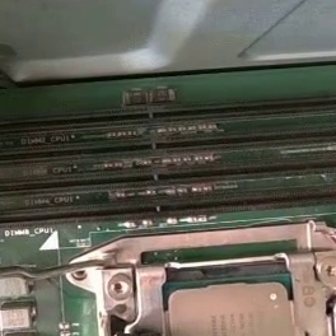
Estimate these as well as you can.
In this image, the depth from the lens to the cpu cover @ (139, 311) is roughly 16 cm.
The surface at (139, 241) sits 17 cm from the camera.
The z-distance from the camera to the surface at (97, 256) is 16 cm.
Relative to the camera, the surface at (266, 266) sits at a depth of 17 cm.
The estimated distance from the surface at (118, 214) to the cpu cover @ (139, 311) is 3 cm.
